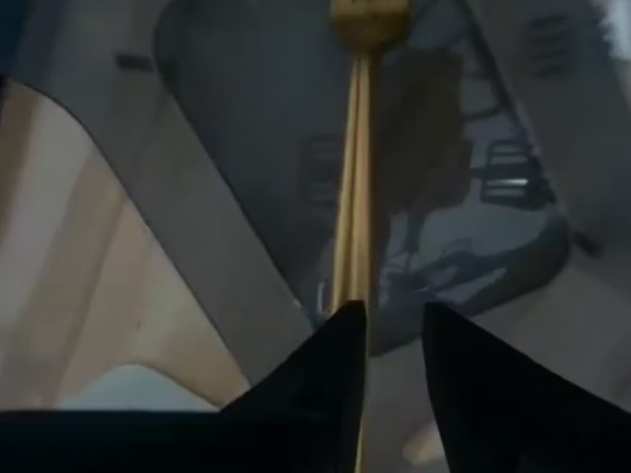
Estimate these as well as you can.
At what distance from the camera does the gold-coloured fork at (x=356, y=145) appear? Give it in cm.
16.0 cm

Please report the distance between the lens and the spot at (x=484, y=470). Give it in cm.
6.8 cm

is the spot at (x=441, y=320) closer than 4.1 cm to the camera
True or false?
False

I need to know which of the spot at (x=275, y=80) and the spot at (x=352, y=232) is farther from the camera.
The spot at (x=275, y=80)

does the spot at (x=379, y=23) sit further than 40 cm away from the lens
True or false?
False

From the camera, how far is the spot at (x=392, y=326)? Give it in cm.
21.1 cm

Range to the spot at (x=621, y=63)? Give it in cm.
16.2 cm

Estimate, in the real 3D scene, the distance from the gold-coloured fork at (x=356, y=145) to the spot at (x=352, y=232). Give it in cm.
3.2 cm

